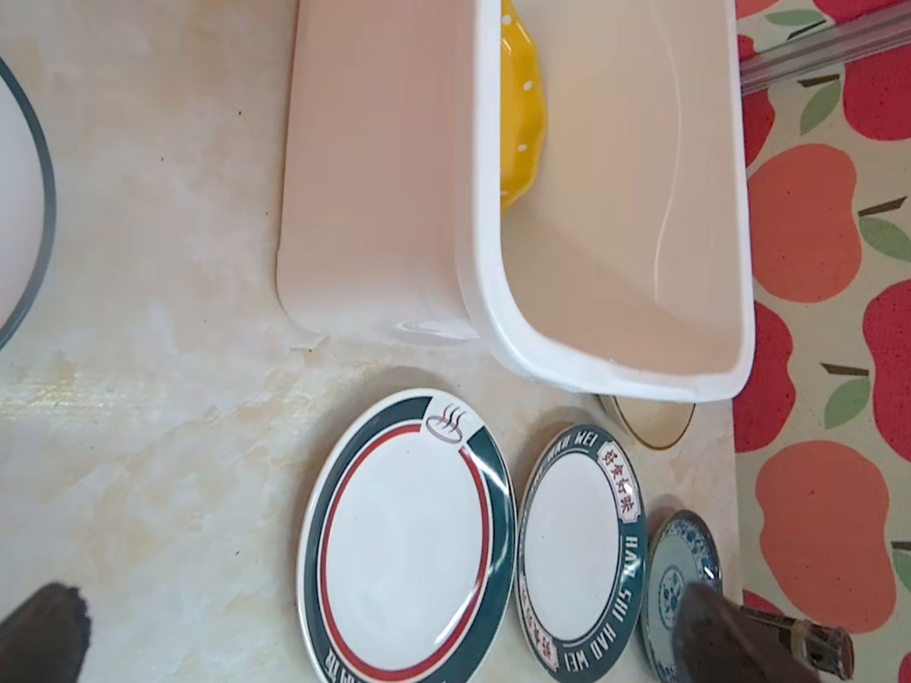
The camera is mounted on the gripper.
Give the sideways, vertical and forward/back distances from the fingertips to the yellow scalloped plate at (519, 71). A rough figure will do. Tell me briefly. Head 11 centimeters to the right, 0 centimeters up and 41 centimeters forward.
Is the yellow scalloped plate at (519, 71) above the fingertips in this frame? Yes.
